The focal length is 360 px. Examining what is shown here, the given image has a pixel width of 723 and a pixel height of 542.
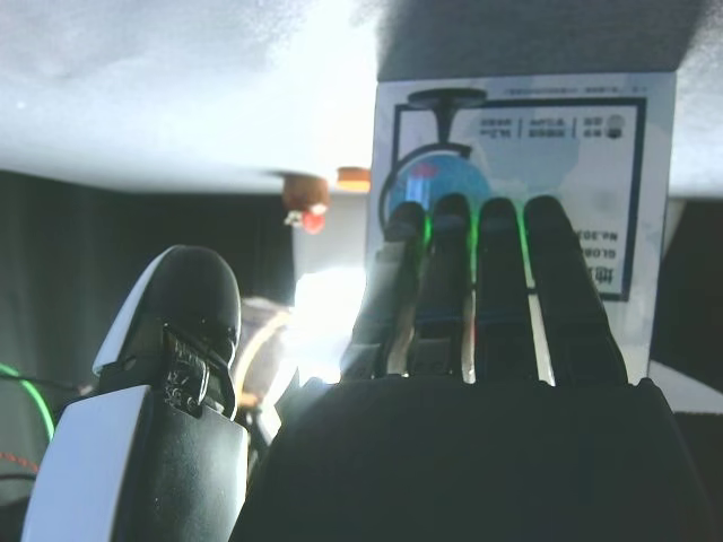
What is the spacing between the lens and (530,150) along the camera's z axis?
0.567ft

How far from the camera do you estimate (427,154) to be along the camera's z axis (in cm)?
18.5

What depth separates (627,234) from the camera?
16.3cm

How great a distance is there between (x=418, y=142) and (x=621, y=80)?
0.10m

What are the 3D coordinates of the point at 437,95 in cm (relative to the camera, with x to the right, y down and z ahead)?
(2.8, -9.3, 18.4)

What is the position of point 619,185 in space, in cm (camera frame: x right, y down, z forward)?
(11.1, -4.1, 16.4)

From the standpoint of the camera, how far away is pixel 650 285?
0.16m

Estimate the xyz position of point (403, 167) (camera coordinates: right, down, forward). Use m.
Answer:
(0.010, -0.056, 0.189)

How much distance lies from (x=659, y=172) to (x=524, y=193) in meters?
0.06

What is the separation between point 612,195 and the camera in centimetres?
16.5

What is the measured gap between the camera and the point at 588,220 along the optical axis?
16.7cm

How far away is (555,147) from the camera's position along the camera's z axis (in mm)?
170

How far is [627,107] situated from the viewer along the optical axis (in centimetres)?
16.2

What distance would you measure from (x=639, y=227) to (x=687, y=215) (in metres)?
0.48

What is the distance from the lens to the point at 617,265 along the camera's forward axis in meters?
0.17

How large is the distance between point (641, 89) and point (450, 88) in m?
0.09

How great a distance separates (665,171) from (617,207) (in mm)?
26
